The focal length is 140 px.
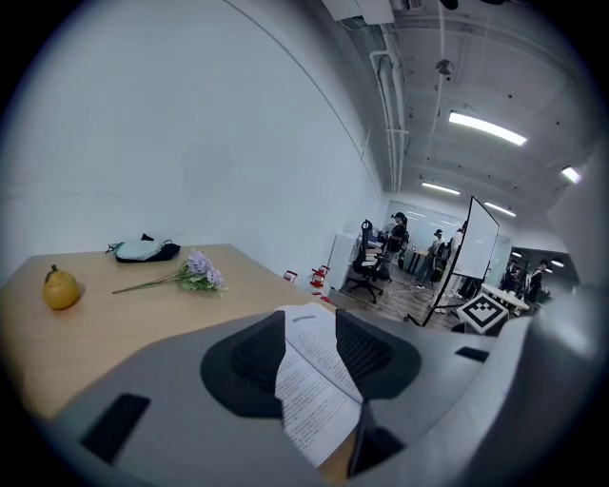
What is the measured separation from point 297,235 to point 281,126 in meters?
0.875

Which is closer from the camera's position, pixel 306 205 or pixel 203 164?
pixel 203 164

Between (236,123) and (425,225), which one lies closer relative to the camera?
(236,123)

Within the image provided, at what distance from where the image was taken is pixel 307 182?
1.192 metres

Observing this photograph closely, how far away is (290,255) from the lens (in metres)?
1.303

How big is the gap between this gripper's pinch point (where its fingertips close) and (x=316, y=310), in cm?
30.5

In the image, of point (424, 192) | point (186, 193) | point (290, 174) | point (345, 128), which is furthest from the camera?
point (424, 192)

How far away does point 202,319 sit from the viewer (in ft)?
0.811

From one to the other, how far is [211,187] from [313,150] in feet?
2.960

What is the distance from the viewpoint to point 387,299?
2103 millimetres

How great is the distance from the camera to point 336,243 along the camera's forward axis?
2074mm

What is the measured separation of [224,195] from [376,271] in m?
2.051

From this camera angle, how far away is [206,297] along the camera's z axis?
316 mm

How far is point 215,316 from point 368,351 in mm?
337

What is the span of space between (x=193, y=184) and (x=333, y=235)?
1.740m

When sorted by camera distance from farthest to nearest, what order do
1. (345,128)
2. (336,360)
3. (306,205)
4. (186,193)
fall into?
(345,128)
(306,205)
(186,193)
(336,360)

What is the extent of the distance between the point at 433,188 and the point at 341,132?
4727mm

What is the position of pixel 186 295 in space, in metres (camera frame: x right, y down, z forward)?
(-0.312, 0.138, 0.293)

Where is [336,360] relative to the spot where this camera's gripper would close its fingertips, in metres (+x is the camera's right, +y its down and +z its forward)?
(0.043, 0.161, 0.105)

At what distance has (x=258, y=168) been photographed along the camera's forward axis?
0.772 meters

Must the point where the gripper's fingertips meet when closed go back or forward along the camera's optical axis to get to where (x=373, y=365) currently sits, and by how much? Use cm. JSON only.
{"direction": "back", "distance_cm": 5.4}

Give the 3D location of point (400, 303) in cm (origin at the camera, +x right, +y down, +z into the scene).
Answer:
(150.5, 101.5, 200.7)

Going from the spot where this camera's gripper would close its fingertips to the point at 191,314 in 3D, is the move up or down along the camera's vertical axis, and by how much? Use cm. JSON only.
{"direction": "down", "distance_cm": 10.7}

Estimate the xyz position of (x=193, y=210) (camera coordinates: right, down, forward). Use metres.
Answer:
(-0.530, -0.146, 0.555)

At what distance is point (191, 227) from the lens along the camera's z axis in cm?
56.8

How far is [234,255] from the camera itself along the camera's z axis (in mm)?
628

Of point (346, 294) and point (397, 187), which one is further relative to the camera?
point (397, 187)
